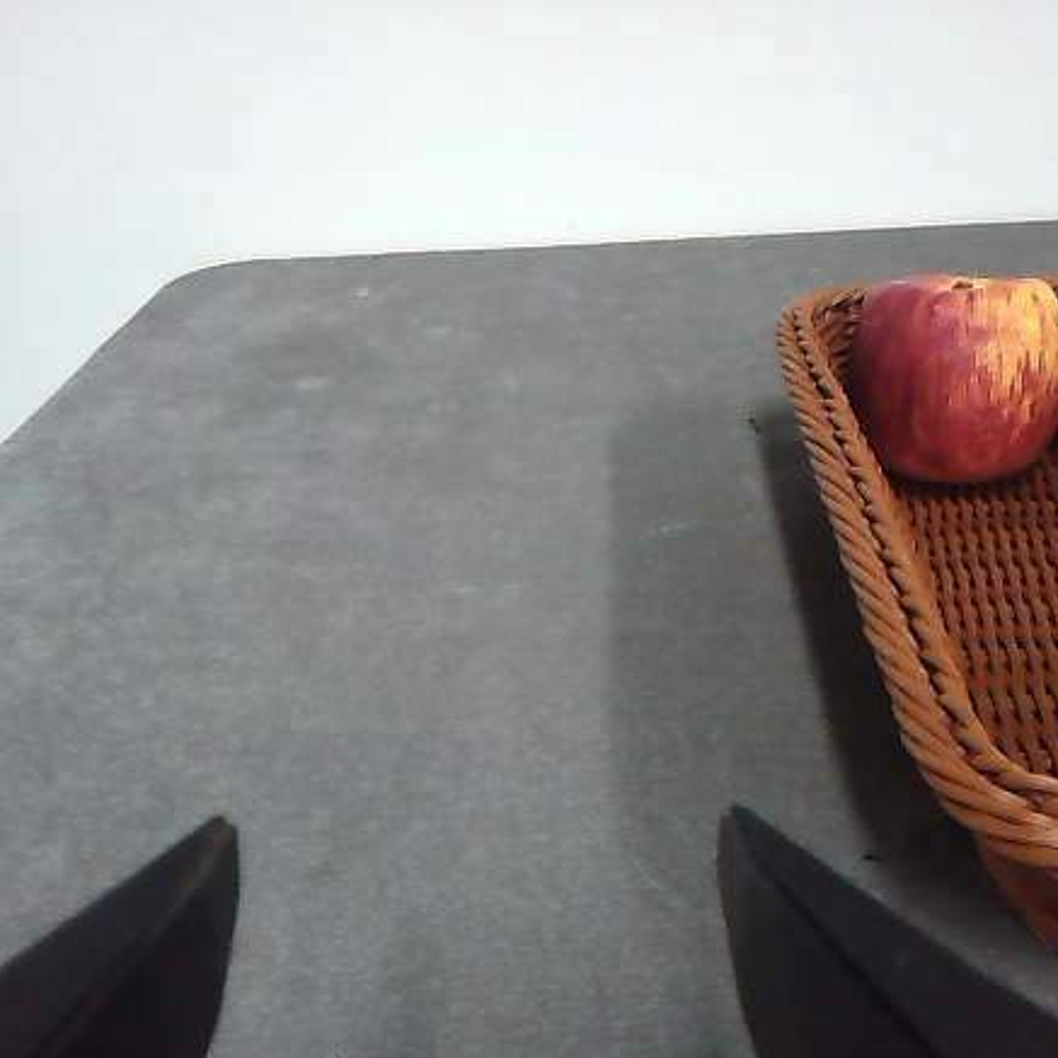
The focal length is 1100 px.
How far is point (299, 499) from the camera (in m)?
0.443
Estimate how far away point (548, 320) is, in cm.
60.3
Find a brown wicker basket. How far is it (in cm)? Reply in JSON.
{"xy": [1001, 589], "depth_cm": 33.6}
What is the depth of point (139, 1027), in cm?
9.5
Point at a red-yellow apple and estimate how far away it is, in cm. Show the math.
Position in the image: (957, 395)
Endpoints: (958, 277), (958, 480)
Size in the image = 480 - 277 = 203 px
Actual size ≈ 6.7 cm
Depth = focal length × actual size / size in the image = 1100 × 6.7 / 203 = 36.3 cm
